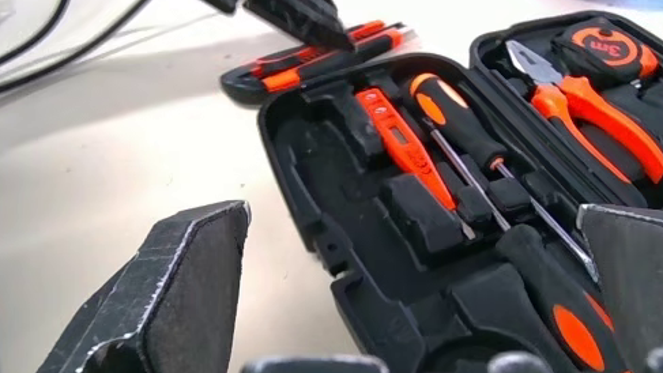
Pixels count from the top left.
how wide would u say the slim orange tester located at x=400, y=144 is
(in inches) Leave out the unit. 0.8
